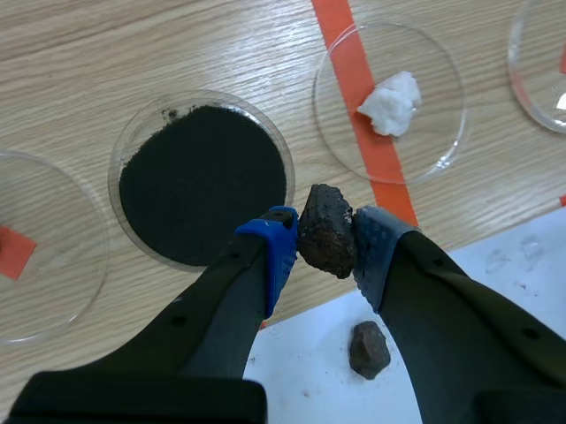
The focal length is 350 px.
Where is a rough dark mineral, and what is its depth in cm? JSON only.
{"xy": [370, 357], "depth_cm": 18.4}
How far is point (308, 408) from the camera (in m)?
0.20
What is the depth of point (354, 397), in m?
0.20
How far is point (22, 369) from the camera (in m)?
0.17
